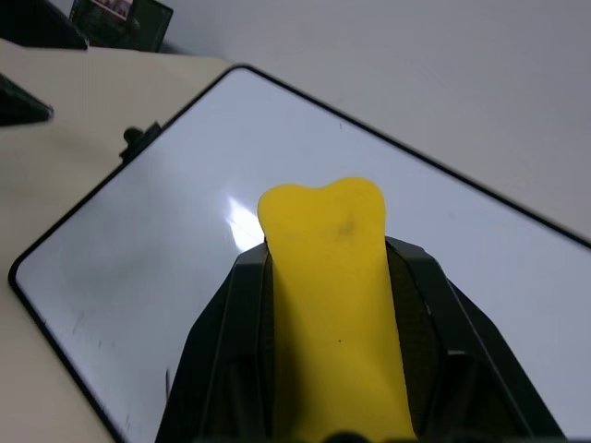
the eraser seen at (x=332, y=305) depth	8.6 cm
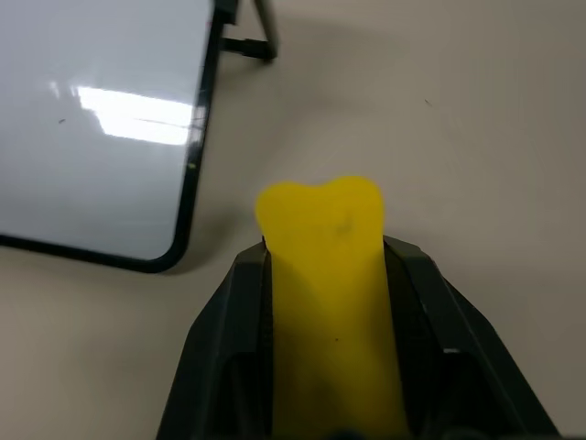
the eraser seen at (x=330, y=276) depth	8.7 cm
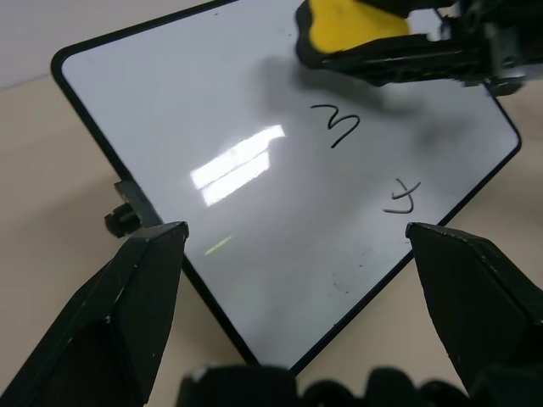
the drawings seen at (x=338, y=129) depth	21.2 cm
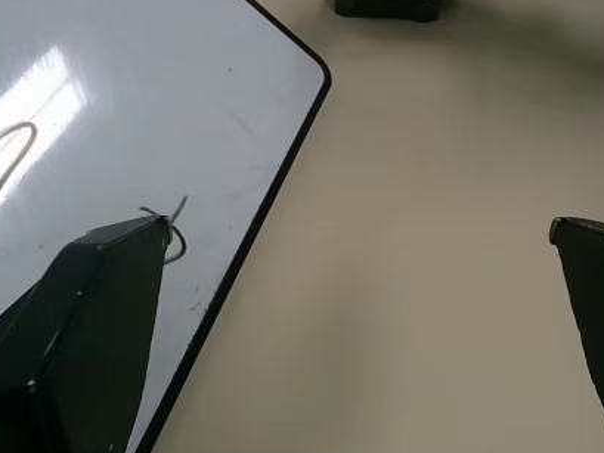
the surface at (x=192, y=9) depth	26.8 cm
